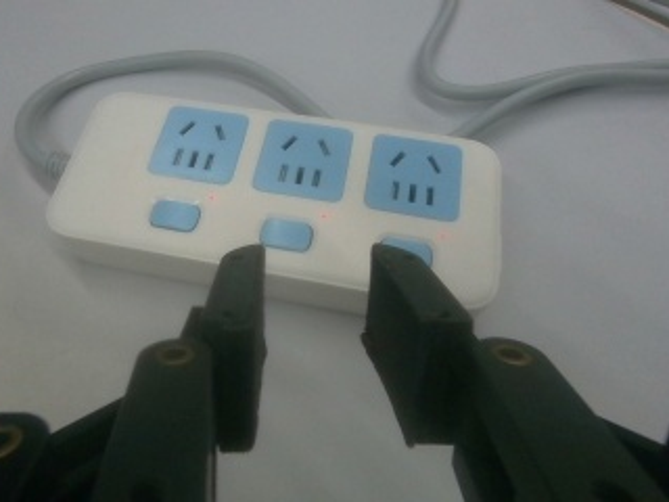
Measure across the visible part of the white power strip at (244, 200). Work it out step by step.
Actual size ≈ 16.5 cm
Endpoints: (64, 173), (498, 239)
Apparent size = √((498 - 64)² + (239 - 173)²) = 439 px
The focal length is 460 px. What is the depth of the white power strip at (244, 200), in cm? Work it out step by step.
Distance from the camera = focal length × actual size / apparent size = 460 × 16.5 / 439 = 17.3 cm
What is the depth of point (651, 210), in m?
0.194
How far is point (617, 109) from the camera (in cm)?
21.6
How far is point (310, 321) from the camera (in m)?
0.179
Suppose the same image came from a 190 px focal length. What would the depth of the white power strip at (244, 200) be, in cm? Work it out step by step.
Distance from the camera = focal length × actual size / apparent size = 190 × 16.5 / 439 = 7.1 cm
